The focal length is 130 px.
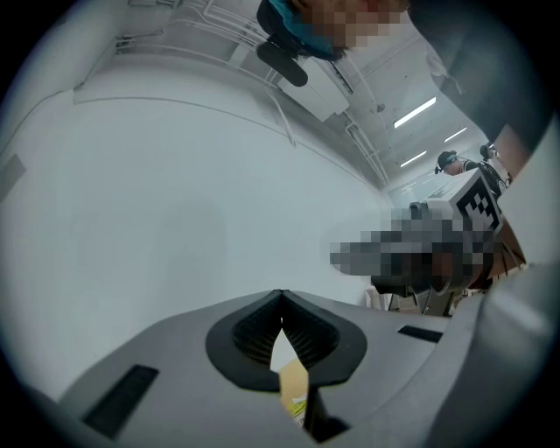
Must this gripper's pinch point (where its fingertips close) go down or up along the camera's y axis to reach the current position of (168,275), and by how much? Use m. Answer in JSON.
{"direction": "down", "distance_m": 0.093}

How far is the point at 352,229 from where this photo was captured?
1128 mm

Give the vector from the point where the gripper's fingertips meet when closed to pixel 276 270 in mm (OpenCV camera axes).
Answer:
(-16, 140, 420)

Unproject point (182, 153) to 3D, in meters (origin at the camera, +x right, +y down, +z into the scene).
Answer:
(-0.409, -0.301, 0.450)

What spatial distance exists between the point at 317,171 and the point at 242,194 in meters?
0.87

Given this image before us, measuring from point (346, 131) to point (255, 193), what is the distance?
94.48 inches

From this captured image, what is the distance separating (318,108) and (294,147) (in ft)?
3.54

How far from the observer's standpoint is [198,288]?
33.8 centimetres

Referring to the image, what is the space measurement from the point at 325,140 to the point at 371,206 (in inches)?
57.89

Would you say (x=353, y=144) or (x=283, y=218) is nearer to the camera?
(x=283, y=218)

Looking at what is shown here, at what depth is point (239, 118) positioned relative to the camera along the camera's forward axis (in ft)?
2.55

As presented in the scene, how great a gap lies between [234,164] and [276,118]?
0.98 metres

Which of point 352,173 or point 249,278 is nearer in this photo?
point 249,278

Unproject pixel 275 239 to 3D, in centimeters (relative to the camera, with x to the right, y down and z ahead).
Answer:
(-1.6, 6.8, 58.5)

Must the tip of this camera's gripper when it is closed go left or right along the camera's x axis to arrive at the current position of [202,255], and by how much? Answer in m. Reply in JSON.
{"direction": "left", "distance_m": 0.251}

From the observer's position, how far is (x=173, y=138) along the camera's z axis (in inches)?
17.32

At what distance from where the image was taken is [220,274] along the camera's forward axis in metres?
0.39

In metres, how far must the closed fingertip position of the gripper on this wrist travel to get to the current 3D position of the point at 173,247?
0.40

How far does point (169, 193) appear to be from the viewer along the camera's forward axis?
0.38 metres

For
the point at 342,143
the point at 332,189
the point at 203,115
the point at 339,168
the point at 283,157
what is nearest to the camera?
the point at 203,115

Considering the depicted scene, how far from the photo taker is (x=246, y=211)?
0.55 meters

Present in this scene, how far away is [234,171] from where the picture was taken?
58.5 cm

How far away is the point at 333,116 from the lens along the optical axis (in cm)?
202.2

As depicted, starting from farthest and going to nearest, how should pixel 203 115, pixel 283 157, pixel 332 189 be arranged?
1. pixel 332 189
2. pixel 283 157
3. pixel 203 115

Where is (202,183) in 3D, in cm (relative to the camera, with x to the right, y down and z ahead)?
(-30.1, -16.2, 46.9)

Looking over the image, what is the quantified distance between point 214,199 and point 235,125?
607 millimetres
